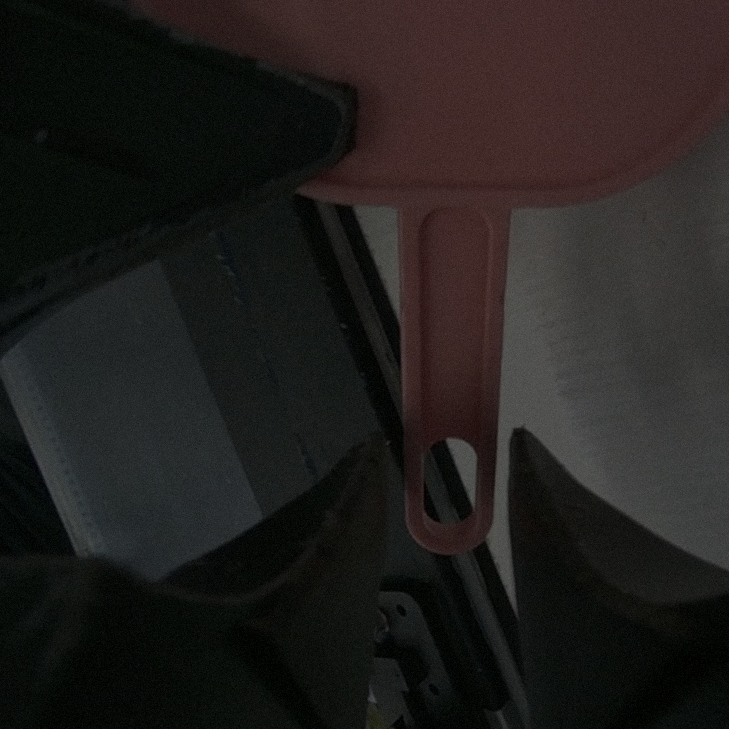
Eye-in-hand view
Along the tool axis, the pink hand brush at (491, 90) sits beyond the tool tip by 3.9 cm.
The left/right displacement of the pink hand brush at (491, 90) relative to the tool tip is 0.8 cm to the right.
